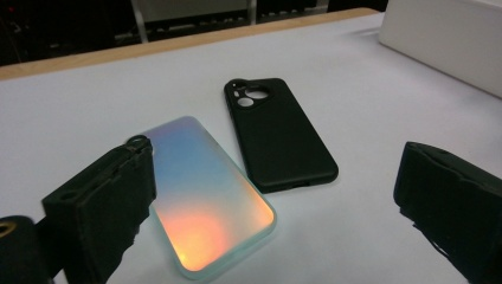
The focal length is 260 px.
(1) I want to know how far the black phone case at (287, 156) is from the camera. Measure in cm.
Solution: The black phone case at (287, 156) sits about 23 centimetres away.
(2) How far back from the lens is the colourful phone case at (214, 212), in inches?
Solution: Looks like 8 inches.
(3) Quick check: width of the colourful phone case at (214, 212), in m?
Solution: 0.07 metres, roughly.
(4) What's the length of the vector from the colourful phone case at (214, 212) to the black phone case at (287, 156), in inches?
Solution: That's roughly 3 inches.
